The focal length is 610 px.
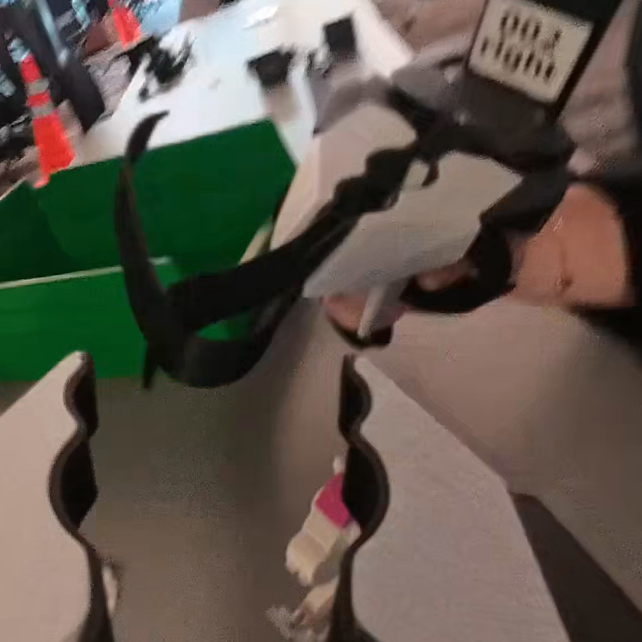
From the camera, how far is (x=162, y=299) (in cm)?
14.0

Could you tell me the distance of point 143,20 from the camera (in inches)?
189.24

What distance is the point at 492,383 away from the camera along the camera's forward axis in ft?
1.189

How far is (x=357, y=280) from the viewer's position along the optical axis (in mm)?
180

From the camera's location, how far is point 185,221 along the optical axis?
0.592 meters

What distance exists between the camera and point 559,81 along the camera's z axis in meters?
0.273

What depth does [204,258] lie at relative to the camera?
60.6 centimetres

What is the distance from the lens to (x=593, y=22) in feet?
0.836
